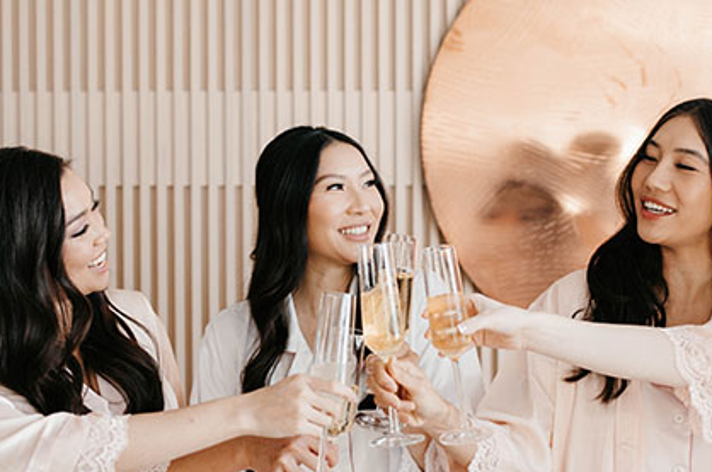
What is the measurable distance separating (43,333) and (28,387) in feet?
0.37

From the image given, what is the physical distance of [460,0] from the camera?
3.78m

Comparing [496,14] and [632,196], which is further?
[496,14]

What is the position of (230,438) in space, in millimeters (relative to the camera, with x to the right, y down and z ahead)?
(-227, 369, 2012)

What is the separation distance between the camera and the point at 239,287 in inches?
149

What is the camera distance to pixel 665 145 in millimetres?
2327

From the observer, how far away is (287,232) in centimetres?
249

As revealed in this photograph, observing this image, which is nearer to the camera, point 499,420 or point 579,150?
point 499,420

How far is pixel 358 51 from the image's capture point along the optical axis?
3.80 metres

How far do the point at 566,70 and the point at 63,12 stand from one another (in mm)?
1706

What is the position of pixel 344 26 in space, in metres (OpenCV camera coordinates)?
(-0.04, -0.71, 3.78)

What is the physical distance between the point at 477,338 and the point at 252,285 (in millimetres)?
600

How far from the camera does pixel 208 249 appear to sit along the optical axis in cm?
383

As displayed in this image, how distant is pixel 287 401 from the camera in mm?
1931

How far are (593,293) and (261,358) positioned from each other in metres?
0.74

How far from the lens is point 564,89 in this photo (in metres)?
3.71

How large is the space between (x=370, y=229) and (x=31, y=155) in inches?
28.9

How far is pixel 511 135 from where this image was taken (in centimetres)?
370

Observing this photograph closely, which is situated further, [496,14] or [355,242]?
[496,14]

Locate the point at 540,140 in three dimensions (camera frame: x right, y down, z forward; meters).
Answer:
(0.62, -0.32, 3.69)

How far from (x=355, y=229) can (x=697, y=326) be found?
762 mm
